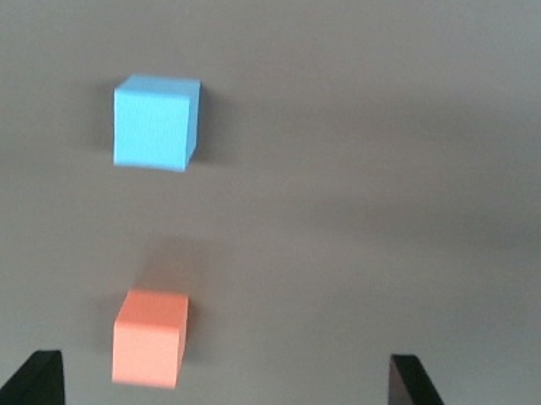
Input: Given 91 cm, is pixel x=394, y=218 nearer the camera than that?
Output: Yes.
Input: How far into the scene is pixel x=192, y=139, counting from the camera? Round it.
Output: 47 cm.
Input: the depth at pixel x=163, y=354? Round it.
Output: 52 cm.
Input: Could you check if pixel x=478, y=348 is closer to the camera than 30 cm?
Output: No.
